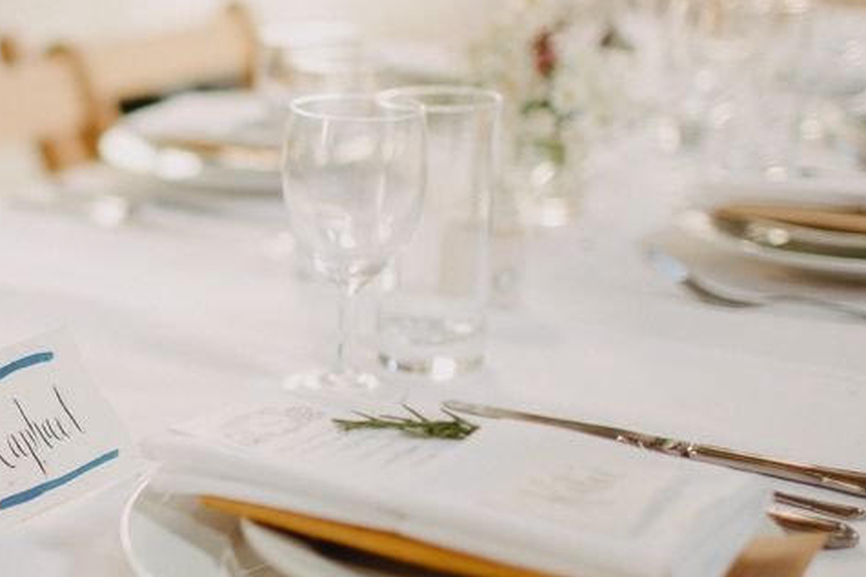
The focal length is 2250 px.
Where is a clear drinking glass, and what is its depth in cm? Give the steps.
Position in the image: (352, 201)
Edge pixels: (337, 386), (359, 95)
Size in the image = √((359 − 337)² + (386 − 95)²) = 292 px
Physical size ≈ 12.7 cm
Distance from the camera = focal length × physical size ÷ size in the image = 2250 × 12.7 ÷ 292 = 97.9 cm
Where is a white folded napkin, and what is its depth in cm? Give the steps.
Position in the image: (483, 492)
Edge pixels: (150, 437), (750, 536)
Size in the image = √((750 − 150)² + (536 − 437)²) = 608 px
Physical size ≈ 21.7 cm
Distance from the camera = focal length × physical size ÷ size in the image = 2250 × 21.7 ÷ 608 = 80.3 cm
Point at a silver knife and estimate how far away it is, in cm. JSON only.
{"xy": [699, 450], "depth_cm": 91.9}
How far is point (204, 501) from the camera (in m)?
0.83
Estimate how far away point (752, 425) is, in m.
0.97
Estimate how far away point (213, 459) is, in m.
0.83
